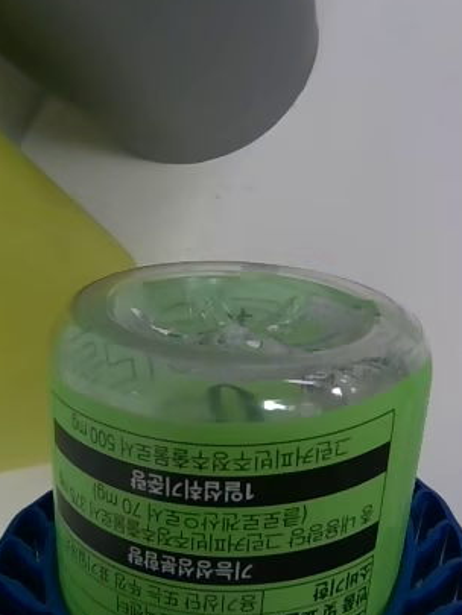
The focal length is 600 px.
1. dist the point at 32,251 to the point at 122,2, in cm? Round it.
approx 10 centimetres
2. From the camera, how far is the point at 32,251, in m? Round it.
The depth is 0.23 metres.
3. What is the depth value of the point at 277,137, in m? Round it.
The camera is 0.36 metres from the point at 277,137.
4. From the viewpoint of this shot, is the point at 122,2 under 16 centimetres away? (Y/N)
N
